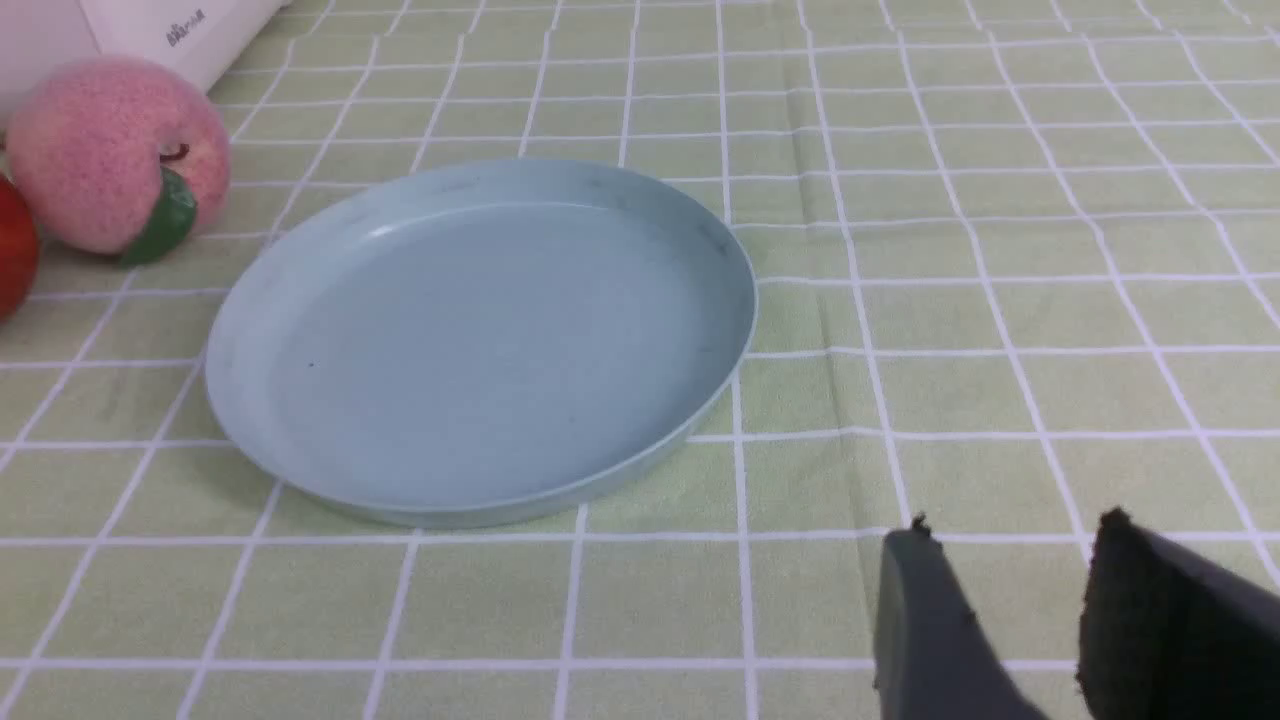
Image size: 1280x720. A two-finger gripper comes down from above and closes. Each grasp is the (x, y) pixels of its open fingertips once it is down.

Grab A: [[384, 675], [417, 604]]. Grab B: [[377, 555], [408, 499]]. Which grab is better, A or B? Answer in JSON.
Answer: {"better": "B", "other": "misses"}

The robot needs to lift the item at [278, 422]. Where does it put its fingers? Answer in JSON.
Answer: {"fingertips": [[631, 390], [727, 445]]}

